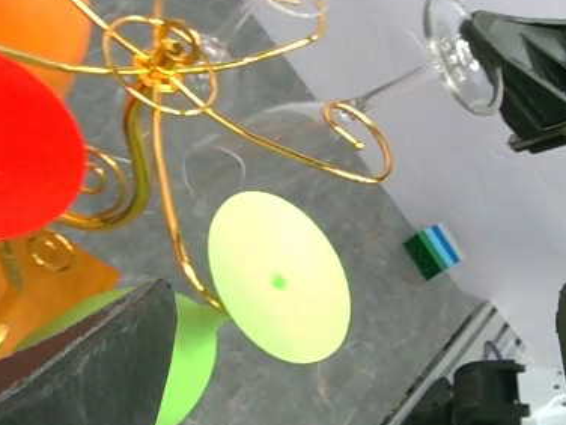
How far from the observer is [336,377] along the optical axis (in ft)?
2.31

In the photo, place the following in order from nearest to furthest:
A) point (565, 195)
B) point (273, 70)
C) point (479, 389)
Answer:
point (479, 389), point (565, 195), point (273, 70)

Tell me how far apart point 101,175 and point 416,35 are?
0.48m

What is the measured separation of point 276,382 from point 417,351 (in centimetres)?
22.7

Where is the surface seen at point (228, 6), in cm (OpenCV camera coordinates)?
(-7.6, -30.0, 96.7)

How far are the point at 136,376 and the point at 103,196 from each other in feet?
1.82

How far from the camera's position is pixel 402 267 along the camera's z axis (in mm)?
878

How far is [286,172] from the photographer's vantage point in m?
0.84

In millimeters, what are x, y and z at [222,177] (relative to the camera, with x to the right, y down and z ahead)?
(-67, -41, 768)

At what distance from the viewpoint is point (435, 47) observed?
0.32 meters

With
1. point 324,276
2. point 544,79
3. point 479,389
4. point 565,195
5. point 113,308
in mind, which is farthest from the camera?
point 565,195

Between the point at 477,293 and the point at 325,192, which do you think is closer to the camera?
the point at 325,192

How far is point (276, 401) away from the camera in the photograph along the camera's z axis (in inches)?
25.43

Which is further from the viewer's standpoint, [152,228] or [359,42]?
[359,42]

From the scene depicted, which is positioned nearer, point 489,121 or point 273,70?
point 489,121

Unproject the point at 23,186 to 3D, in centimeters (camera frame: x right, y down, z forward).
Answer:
(-7.8, -0.8, 21.2)

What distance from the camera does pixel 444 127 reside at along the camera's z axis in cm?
91.1

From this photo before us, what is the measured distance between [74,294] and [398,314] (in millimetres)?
411

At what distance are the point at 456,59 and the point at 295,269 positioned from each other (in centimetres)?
14.4

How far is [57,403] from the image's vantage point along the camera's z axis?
0.10 m

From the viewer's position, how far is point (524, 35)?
13.86 inches

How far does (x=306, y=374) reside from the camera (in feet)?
2.24

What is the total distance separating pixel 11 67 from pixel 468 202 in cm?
78.5
